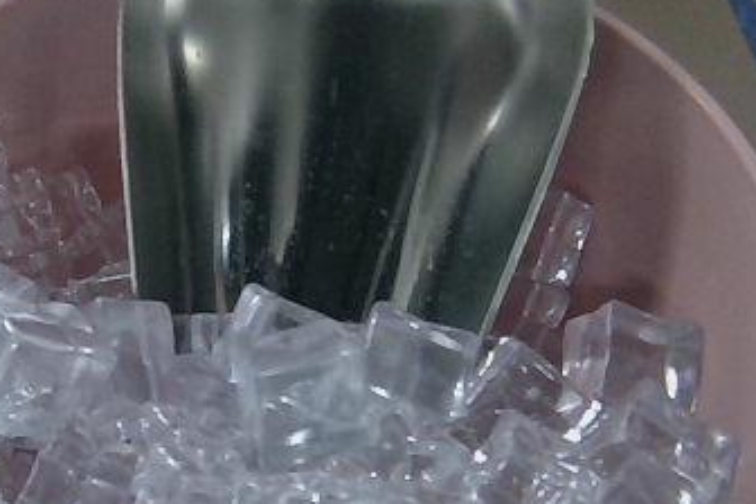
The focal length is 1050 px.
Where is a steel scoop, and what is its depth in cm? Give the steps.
Location: (356, 19)
Endpoints: (122, 85), (581, 85)
Size in pixels = 581 − 122 = 459 px
Actual size ≈ 10.0 cm
Depth = focal length × actual size ÷ size in pixels = 1050 × 10.0 ÷ 459 = 22.9 cm
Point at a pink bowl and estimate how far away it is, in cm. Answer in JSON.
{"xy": [691, 244], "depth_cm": 23.9}
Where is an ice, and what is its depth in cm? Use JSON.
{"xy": [622, 345], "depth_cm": 23.5}
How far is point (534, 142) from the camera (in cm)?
22.7
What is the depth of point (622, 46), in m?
0.244
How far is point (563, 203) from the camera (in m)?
0.263
